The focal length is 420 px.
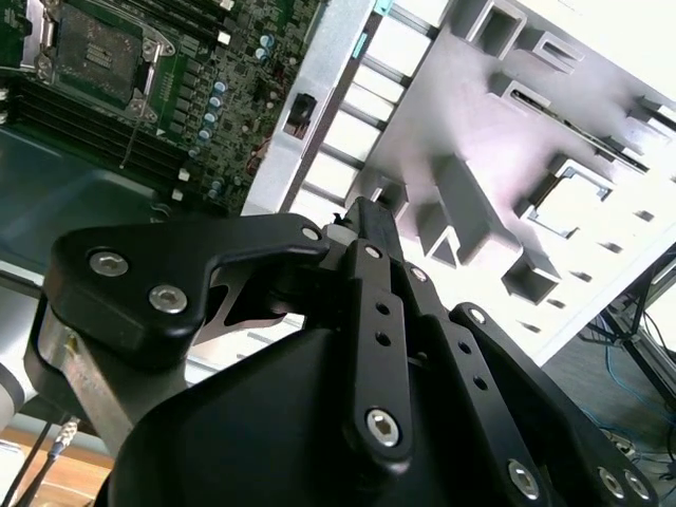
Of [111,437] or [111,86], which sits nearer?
[111,437]

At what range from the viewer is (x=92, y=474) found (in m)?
0.846

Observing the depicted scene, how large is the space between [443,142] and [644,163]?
0.160 meters

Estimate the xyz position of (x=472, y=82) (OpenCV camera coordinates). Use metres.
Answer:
(0.108, -0.133, 0.329)

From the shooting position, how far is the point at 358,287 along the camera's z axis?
0.097 meters

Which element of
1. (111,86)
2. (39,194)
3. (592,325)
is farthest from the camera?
(592,325)

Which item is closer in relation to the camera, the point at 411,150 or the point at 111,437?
the point at 111,437

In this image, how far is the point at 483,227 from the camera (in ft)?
0.831

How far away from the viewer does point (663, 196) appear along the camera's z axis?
38.0 centimetres

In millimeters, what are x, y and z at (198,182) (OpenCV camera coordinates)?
(-119, -60, 361)

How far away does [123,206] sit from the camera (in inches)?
13.32

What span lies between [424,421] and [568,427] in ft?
0.112

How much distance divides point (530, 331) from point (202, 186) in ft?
1.257

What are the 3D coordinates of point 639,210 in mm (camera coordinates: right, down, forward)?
(284, -38, 388)

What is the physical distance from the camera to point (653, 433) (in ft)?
5.950

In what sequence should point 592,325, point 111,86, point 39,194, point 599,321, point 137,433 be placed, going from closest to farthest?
point 137,433 → point 39,194 → point 111,86 → point 592,325 → point 599,321

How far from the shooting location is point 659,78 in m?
0.323

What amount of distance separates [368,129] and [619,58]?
19.8cm

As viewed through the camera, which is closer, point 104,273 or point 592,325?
point 104,273

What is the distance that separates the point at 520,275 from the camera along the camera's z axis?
41.9 centimetres

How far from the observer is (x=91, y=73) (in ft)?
1.048

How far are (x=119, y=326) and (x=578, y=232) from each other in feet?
1.373

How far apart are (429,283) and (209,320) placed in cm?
6.3
